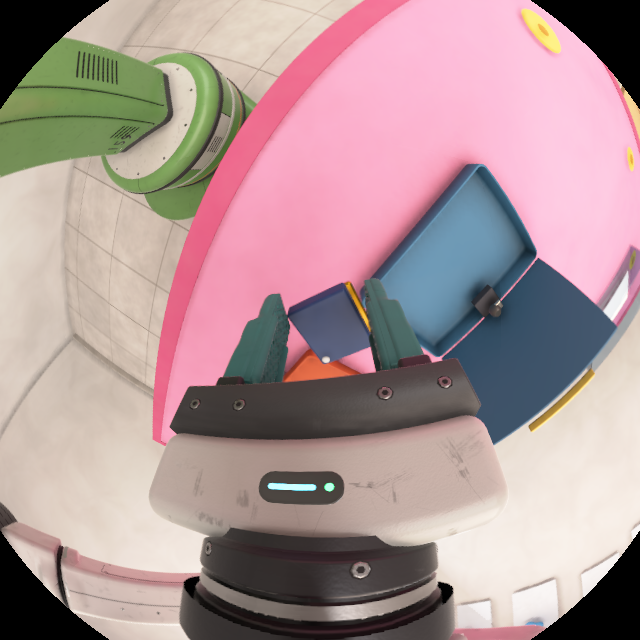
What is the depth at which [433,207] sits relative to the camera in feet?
0.69

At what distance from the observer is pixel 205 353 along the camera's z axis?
13.89 inches

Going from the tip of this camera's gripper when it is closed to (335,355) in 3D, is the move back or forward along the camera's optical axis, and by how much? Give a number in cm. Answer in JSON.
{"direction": "forward", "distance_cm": 2.1}

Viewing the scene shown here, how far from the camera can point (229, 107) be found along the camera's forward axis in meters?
0.35

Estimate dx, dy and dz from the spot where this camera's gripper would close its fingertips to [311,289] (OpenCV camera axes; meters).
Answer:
(-0.014, -0.027, 0.132)

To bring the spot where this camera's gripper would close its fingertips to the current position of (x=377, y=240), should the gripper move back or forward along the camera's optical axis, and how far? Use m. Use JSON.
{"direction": "forward", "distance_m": 0.094}

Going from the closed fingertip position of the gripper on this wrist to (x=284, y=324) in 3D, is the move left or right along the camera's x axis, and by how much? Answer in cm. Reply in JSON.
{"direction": "left", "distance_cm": 2.6}

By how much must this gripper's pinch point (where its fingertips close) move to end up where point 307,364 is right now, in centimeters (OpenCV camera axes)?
(-2.3, 7.9, 19.9)

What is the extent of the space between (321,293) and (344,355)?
5.2 cm

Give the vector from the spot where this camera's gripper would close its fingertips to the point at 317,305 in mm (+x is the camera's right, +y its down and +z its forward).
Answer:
(-5, 1, -4)

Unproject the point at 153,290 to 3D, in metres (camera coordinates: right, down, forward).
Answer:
(-0.964, -0.171, 1.088)

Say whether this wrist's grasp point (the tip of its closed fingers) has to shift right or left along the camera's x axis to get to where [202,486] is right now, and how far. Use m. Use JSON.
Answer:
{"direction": "left", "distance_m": 0.032}

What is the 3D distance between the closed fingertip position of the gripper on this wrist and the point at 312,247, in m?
0.12

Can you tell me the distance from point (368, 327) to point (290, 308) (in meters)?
0.06

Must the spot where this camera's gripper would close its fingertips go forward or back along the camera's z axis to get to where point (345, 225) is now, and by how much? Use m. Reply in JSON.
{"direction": "forward", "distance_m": 0.086}

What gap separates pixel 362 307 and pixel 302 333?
46 mm

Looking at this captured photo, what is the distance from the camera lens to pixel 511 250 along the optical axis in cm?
23.4

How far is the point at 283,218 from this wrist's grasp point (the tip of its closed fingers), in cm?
13.8

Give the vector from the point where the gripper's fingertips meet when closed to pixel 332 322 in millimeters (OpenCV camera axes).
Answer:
(5, 12, 3)

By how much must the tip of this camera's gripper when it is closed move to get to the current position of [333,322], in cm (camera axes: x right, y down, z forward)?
(0.6, 1.2, 0.3)
